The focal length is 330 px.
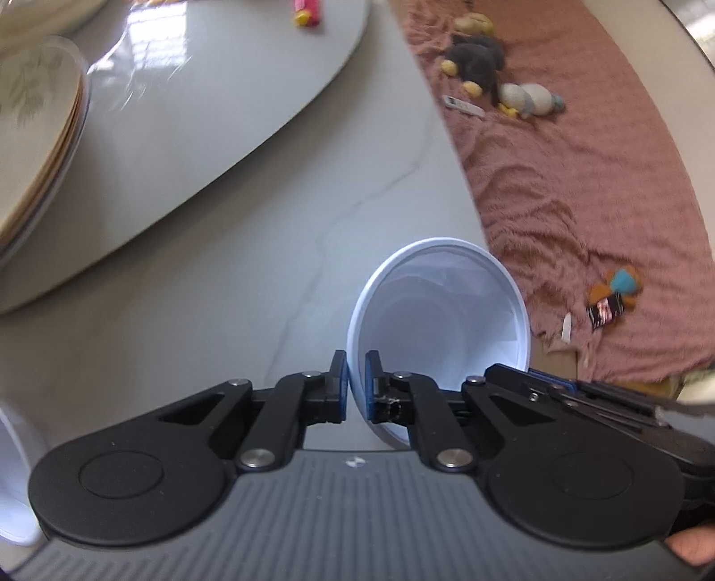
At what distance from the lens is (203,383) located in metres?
0.186

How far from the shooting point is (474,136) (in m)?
0.819

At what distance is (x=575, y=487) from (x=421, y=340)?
15.8 centimetres

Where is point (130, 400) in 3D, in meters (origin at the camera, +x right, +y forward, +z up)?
(-0.143, 0.166, -0.074)

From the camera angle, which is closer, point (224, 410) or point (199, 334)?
point (224, 410)

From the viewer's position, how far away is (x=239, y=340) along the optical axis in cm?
20.1

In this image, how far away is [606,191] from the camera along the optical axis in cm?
87.3

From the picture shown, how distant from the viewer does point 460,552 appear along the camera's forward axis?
36 millimetres

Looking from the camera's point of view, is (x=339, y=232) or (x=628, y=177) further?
(x=628, y=177)

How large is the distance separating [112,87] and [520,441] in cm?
31.4

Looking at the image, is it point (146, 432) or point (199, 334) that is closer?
point (146, 432)

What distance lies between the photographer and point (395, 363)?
0.648 feet

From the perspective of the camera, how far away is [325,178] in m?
0.243

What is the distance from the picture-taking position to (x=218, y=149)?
0.649 feet

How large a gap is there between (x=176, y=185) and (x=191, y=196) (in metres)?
0.013

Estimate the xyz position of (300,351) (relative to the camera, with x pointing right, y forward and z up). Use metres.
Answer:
(-0.037, 0.213, -0.045)

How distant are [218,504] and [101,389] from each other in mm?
182

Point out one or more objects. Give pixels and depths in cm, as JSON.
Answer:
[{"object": "white plastic bowl", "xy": [442, 313], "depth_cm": 20.2}, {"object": "table", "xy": [223, 277], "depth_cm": 20.3}]
